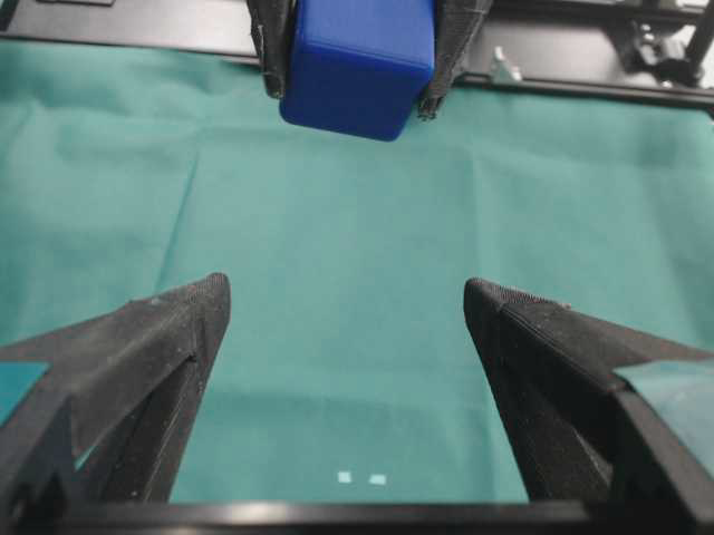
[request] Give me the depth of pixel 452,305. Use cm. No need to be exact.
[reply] 52 centimeters.
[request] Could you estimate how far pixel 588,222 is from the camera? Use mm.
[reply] 582 millimeters.
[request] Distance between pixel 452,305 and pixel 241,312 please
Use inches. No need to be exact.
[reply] 6 inches.
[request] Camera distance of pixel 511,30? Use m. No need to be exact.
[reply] 0.75 meters.
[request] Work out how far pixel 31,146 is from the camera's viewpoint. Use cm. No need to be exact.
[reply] 60 centimeters.
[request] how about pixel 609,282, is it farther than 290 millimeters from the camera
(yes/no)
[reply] Yes.
